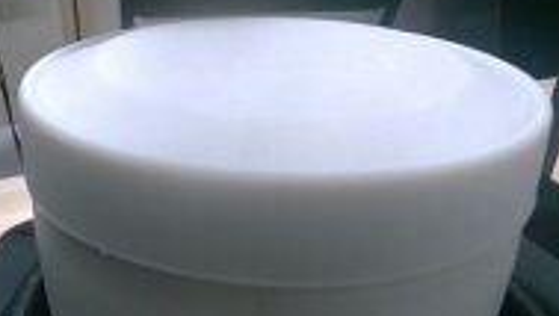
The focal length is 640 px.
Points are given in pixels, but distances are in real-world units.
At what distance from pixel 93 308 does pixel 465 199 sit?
0.037m

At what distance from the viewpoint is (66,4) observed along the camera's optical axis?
159.2 centimetres

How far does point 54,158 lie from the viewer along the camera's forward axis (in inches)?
2.31

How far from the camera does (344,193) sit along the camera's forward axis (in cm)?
5.4

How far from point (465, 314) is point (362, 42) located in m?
0.038

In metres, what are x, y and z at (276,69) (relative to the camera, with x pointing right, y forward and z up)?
(-0.001, 0.076, 0.010)

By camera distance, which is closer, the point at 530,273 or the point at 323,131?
the point at 323,131

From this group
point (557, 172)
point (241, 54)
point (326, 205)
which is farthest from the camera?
point (557, 172)

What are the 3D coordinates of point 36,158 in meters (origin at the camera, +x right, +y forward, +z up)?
(-0.024, 0.062, 0.000)

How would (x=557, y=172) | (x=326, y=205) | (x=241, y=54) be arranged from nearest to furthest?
(x=326, y=205) < (x=241, y=54) < (x=557, y=172)

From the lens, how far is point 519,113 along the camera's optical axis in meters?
0.068

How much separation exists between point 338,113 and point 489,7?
66.68 inches

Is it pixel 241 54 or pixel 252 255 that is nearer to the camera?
pixel 252 255

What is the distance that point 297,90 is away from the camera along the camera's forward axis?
71 mm

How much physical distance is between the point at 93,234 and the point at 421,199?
0.097 feet

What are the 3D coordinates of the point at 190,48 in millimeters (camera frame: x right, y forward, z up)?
(-11, 81, 14)

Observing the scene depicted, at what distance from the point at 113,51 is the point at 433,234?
0.044 meters

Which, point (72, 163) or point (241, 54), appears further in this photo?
point (241, 54)

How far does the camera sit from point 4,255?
8.2cm

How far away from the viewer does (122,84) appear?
0.069 meters

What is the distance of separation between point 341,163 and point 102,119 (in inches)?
0.90

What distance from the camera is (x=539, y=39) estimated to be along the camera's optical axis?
1640mm

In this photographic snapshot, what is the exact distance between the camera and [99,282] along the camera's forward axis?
0.061 m
